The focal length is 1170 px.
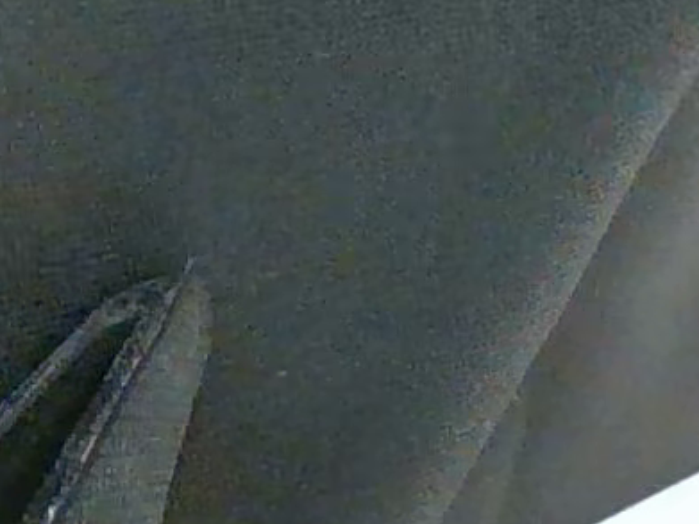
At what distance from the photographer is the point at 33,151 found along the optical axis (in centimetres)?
12.0

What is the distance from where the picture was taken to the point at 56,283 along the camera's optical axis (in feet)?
0.407

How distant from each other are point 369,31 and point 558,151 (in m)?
0.026

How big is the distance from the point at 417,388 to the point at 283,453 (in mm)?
18

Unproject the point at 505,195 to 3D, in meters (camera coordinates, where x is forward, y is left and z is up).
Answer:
(0.143, -0.019, 0.008)

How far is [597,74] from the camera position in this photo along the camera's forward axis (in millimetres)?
142

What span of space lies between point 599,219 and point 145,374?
6.4 centimetres

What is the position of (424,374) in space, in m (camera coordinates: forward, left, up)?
(0.146, -0.009, -0.014)

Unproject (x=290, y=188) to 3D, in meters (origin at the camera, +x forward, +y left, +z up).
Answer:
(0.136, 0.006, 0.008)

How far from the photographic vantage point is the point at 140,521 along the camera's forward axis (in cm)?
11.0

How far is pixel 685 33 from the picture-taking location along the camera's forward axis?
14.2 cm

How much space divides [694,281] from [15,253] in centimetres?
11.4

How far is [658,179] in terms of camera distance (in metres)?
0.174

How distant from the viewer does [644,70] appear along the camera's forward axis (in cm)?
14.2

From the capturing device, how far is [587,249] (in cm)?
15.0

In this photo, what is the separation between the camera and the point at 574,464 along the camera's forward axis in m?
0.194
